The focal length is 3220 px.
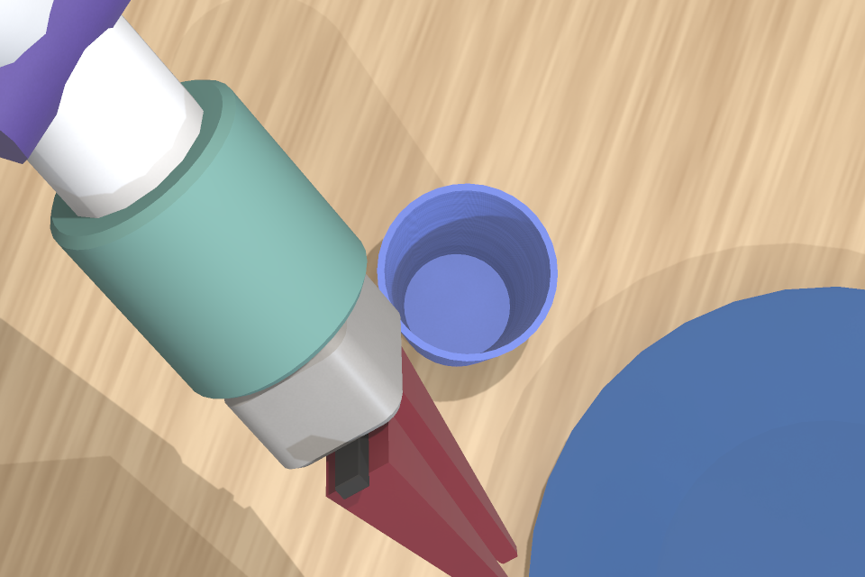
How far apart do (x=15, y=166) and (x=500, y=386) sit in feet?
0.770

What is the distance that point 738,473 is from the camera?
1.405m

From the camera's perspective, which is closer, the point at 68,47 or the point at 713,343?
the point at 68,47

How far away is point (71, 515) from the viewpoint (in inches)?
54.80

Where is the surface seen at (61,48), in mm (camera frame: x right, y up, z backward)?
(-111, 72, -963)

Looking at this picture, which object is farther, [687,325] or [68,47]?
[687,325]

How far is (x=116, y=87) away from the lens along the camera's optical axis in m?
0.981

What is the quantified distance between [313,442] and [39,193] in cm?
40.2

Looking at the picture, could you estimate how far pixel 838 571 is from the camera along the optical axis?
1399 mm

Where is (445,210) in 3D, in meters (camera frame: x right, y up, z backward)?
(0.006, 0.033, -1.361)

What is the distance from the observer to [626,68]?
1.440 metres

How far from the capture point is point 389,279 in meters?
1.354

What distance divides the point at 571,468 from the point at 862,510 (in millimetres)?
131

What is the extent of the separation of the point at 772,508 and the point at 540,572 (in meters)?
0.109

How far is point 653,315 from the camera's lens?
142.0 centimetres

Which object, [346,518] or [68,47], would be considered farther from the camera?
[346,518]

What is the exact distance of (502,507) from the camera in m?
1.402
